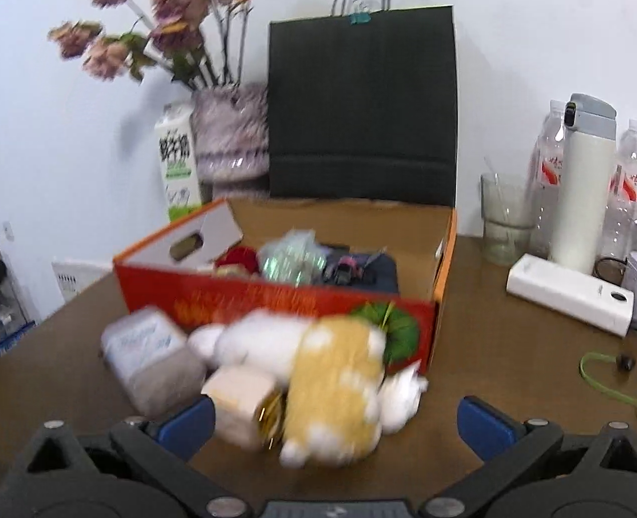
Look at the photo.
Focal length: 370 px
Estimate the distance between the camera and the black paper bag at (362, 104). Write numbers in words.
forty-five centimetres

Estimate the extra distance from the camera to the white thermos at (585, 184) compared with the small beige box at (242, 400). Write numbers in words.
twelve centimetres

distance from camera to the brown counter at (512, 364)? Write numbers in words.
twenty-eight centimetres

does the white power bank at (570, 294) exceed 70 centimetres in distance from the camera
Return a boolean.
false

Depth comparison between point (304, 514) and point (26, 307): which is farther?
point (26, 307)

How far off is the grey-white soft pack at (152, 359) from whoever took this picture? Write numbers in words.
twenty-five centimetres

